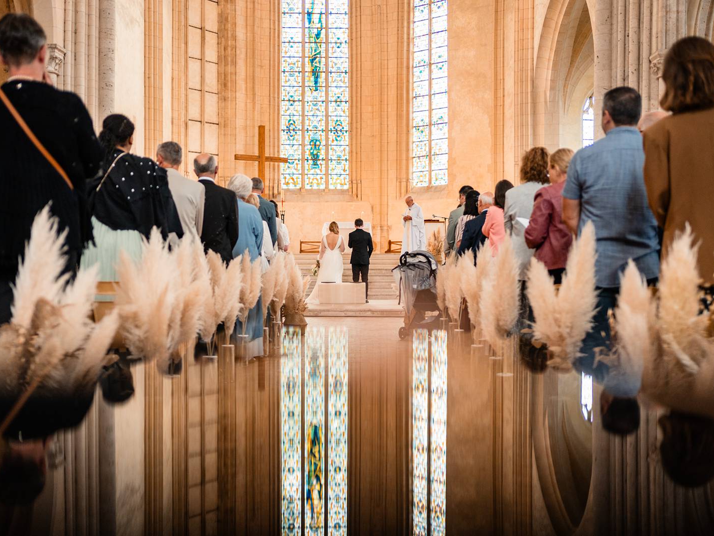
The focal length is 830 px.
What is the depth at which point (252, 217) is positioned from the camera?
6292 millimetres

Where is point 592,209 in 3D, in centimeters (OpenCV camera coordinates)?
(101, -25, 358)

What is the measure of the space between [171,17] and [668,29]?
11.9 metres

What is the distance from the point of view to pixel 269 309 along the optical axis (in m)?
6.37

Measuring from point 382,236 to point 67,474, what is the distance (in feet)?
66.4

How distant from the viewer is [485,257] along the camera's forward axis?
4442mm

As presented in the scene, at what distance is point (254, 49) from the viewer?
21.3 m

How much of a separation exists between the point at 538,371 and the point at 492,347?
791 mm

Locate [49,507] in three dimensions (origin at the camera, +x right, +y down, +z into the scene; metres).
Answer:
(-0.47, 0.37, 1.26)

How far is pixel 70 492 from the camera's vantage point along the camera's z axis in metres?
1.36

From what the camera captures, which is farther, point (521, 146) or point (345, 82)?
point (345, 82)

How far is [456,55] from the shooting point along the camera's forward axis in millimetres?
20341

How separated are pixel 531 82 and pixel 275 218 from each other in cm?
1072

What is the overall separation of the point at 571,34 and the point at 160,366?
48.7 feet

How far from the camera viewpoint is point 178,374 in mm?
2820

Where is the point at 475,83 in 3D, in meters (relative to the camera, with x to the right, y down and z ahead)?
(2.85, -4.45, 20.03)

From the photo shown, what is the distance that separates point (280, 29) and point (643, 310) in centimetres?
2076

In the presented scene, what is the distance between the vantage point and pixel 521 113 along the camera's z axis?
17074 mm

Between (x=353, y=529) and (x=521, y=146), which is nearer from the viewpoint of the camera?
(x=353, y=529)

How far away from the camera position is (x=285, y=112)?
876 inches

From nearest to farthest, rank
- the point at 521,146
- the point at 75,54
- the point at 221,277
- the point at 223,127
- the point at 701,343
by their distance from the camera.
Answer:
the point at 701,343, the point at 221,277, the point at 75,54, the point at 521,146, the point at 223,127

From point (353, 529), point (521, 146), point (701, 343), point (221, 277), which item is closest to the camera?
point (353, 529)

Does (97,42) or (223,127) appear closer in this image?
(97,42)
